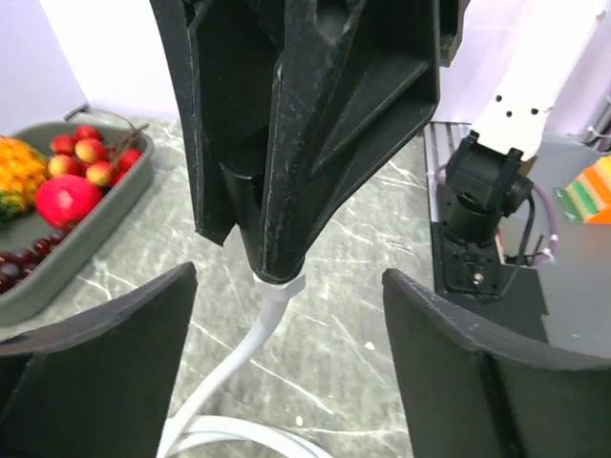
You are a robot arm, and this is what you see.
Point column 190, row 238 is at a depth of 522 mm.
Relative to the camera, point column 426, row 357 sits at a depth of 94 mm.
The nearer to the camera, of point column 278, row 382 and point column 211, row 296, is point column 278, row 382.
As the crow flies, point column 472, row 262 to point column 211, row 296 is 324 mm.
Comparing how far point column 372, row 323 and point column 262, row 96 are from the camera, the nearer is point column 262, row 96.
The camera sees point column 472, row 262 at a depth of 463 mm.
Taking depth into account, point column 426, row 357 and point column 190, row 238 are 468 mm apart.
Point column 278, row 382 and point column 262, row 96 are 326 mm apart.
